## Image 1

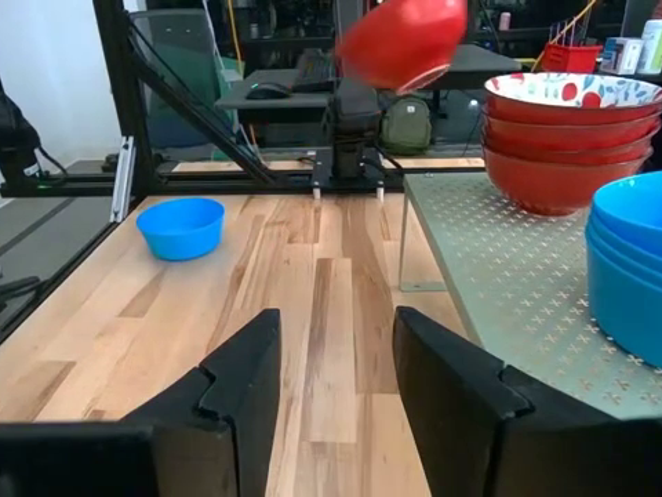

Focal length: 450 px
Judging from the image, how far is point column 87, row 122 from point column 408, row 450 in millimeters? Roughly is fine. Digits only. 3917
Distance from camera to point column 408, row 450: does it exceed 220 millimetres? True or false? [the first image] true
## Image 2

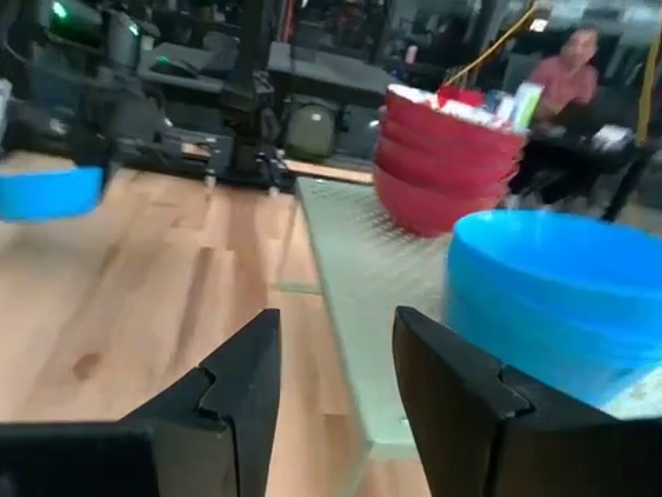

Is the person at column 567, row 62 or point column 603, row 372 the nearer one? point column 603, row 372
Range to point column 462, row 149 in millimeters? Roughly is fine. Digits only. 324
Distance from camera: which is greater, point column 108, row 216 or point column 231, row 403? point column 108, row 216
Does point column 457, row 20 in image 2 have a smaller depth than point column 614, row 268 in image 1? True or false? false
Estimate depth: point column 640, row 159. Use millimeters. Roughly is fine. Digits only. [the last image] 2932
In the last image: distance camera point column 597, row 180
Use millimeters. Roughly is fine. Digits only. 3085
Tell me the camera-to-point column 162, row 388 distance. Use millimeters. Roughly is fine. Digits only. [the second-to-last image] 384
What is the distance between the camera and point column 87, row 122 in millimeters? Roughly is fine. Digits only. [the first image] 3475
